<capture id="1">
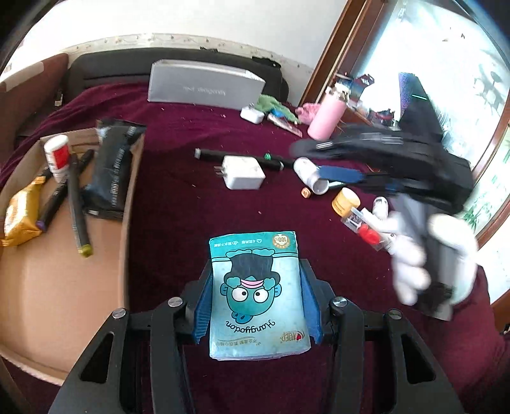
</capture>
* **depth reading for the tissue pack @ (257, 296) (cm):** 10
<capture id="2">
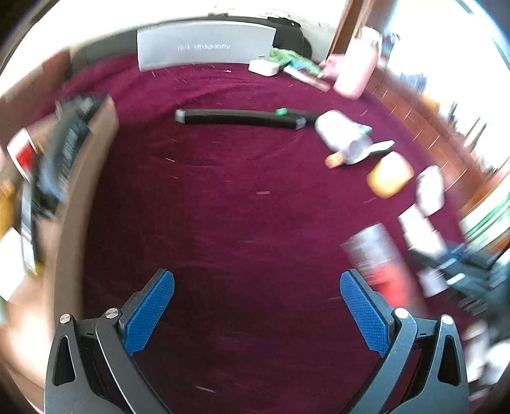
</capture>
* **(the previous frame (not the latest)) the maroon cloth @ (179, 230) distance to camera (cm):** 18
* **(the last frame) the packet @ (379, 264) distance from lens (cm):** 14
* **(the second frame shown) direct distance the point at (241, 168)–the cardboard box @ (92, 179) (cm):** 14
